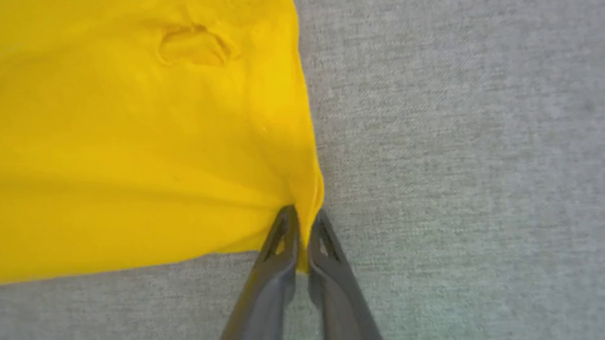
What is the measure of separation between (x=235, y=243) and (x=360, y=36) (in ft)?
0.246

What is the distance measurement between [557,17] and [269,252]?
0.110 meters

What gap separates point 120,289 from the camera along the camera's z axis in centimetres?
9.5

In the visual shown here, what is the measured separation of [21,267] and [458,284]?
0.144m

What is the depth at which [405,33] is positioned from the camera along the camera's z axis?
0.095 meters

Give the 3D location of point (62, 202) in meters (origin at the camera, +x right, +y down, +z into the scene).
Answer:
(-0.080, 0.011, 0.097)

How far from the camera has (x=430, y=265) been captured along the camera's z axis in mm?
89

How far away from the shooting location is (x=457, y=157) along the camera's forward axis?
91 mm

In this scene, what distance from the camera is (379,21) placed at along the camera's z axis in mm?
96

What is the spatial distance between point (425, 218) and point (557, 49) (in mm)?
64

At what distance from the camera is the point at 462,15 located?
0.095 metres

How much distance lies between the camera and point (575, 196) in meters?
0.088

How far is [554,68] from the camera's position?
0.092m

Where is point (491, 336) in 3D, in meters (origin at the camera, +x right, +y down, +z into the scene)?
(0.055, 0.049, 0.087)

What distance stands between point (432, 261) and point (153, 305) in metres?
0.087

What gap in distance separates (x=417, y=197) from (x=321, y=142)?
33mm

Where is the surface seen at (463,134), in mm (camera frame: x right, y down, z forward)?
(47, -10, 91)

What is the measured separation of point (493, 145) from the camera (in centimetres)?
9.1
